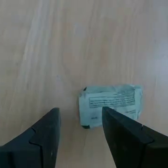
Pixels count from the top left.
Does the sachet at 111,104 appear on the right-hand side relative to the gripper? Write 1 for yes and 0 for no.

1

